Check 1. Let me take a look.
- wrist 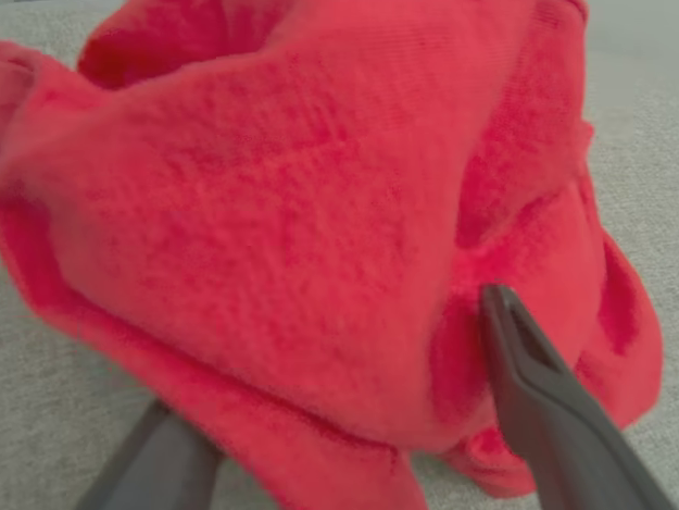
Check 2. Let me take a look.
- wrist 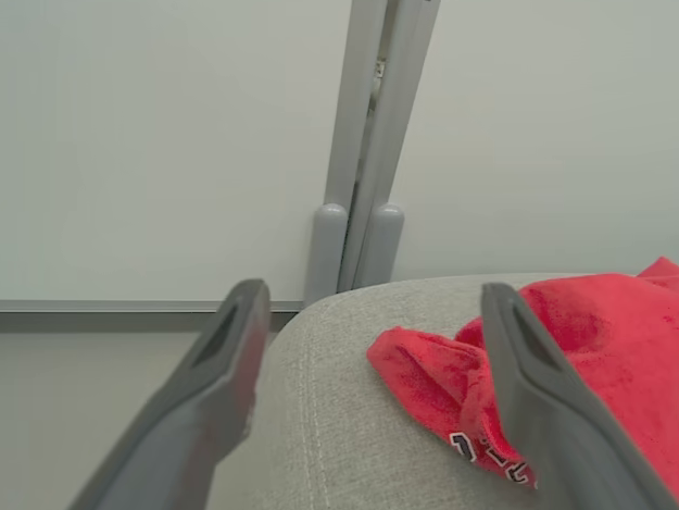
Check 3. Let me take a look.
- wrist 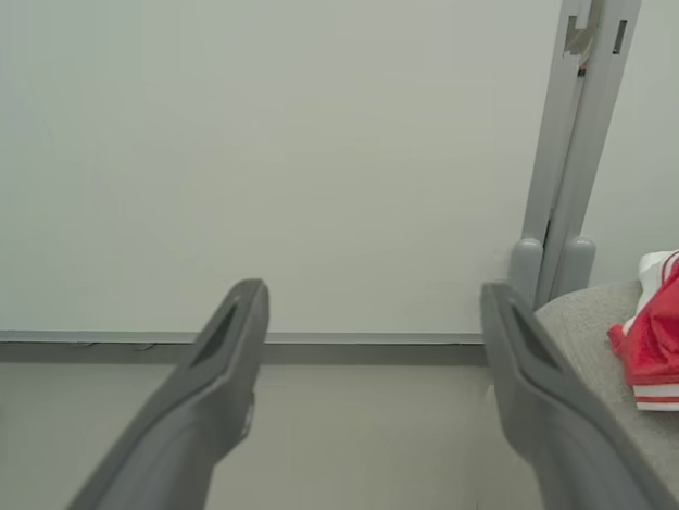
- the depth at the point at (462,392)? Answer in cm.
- Approximately 77.1 cm.
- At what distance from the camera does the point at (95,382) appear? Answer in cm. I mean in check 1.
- Approximately 13.3 cm.
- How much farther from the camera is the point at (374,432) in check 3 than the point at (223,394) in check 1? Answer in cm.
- 63.5 cm.
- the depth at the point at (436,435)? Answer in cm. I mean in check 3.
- Approximately 70.9 cm.
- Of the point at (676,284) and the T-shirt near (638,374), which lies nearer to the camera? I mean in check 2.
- The T-shirt near (638,374).
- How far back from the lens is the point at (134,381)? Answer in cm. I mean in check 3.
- Approximately 81.1 cm.
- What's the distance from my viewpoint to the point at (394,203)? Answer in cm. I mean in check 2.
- Approximately 63.7 cm.
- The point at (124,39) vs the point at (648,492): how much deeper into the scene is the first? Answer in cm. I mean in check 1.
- Approximately 6.0 cm.
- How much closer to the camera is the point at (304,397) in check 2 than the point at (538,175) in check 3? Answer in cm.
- 33.4 cm.
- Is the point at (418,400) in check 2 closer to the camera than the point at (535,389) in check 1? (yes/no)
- No.
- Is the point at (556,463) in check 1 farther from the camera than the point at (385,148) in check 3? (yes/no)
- No.
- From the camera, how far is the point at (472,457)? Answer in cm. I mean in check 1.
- Approximately 13.0 cm.
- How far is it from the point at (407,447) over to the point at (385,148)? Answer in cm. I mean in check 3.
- Approximately 38.4 cm.
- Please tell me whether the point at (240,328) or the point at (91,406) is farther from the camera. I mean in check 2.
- The point at (91,406).
